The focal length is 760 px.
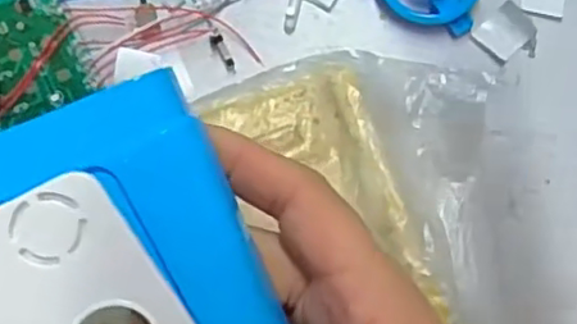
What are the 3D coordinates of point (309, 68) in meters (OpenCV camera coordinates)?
(0.009, -0.039, 0.315)

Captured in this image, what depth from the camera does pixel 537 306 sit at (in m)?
0.331

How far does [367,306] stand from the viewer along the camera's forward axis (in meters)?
0.202

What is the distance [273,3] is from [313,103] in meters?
0.059

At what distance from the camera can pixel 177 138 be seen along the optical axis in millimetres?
213

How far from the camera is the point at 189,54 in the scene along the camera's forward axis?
1.119 feet

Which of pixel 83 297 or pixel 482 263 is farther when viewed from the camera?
pixel 482 263

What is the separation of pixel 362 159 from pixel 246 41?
0.271ft

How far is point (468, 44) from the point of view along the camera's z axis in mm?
342

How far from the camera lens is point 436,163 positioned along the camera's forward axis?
0.329m

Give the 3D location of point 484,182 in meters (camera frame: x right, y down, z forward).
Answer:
(0.087, 0.009, 0.333)

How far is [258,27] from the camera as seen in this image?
0.343 m

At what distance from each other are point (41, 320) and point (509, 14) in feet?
0.792

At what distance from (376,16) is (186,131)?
15.7cm

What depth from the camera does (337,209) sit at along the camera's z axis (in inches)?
8.55

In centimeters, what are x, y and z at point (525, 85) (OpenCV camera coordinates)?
(10.8, -3.5, 34.0)

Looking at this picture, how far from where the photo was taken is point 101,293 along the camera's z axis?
198 millimetres

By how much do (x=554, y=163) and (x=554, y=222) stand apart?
0.027m

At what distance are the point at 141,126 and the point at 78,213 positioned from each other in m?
0.030

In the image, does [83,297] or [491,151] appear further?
[491,151]

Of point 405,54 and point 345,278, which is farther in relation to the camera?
point 405,54
